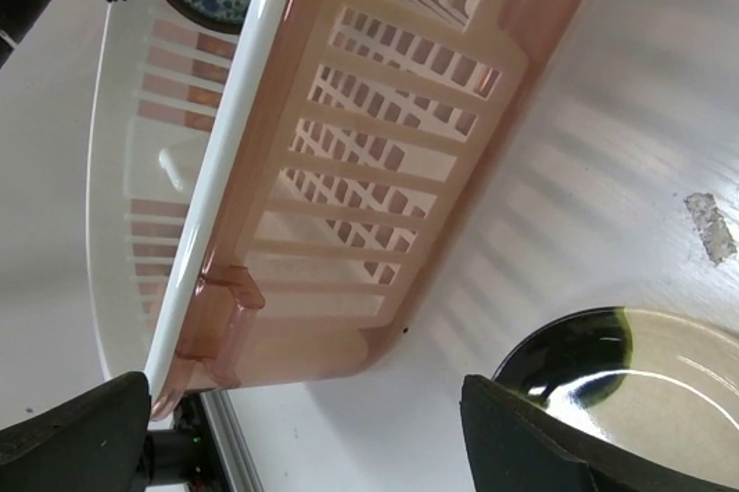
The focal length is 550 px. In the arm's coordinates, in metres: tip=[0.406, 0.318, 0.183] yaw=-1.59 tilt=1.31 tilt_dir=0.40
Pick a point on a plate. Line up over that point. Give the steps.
Plate: at (659, 384)
Going straight down, the gripper lands at: (621, 401)
Gap right in the picture ≈ 0.017 m
Gap up in the picture ≈ 0.006 m
Picture right, in the arm's axes = (cos(yaw), sin(yaw)) = (cos(-1.59), sin(-1.59)) = (-0.019, -1.000)
Picture up, in the arm's axes = (-sin(yaw), cos(yaw)) = (1.000, -0.019)
Move = gap right * picture right + gap up * picture up = 0.017 * (-0.019, -1.000) + 0.006 * (1.000, -0.019) = (0.006, -0.017) m
Target = tip + move = (0.406, 0.318) + (0.006, -0.017) = (0.412, 0.301) m
Distance to move = sqrt(0.006^2 + (-0.017)^2) = 0.018 m
Already lined up (within 0.02 m)? 0.018 < 0.02, so yes
